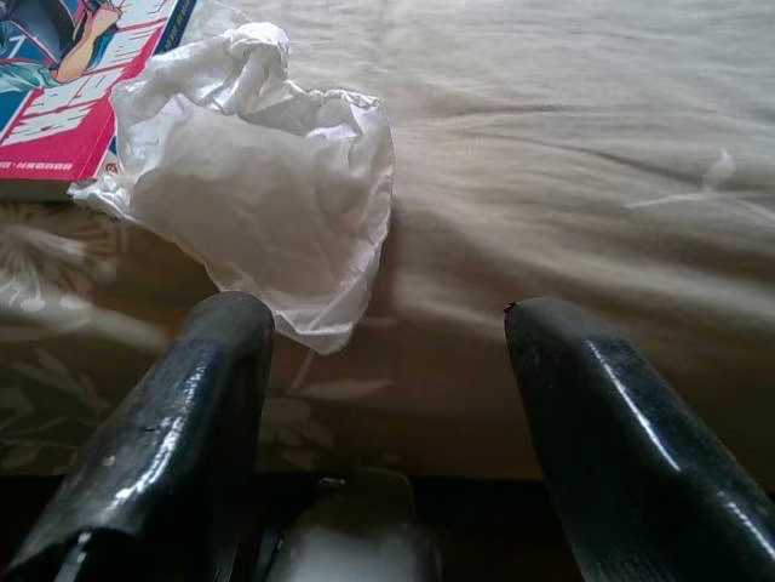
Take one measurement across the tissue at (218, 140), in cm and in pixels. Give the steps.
Actual span ≈ 11.3 cm
Edges: (129, 82), (381, 246)
Apparent span = √((381 - 129)² + (246 - 82)²) = 301 px
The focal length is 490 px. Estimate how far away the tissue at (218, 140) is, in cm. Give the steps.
Depth = focal length · actual span / apparent span = 490 · 11.3 / 301 = 18.4 cm
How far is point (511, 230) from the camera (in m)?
0.193
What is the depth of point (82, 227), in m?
0.207
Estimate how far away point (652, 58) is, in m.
0.234
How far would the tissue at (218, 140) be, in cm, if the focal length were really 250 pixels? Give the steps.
Depth = focal length · actual span / apparent span = 250 · 11.3 / 301 = 9.4 cm
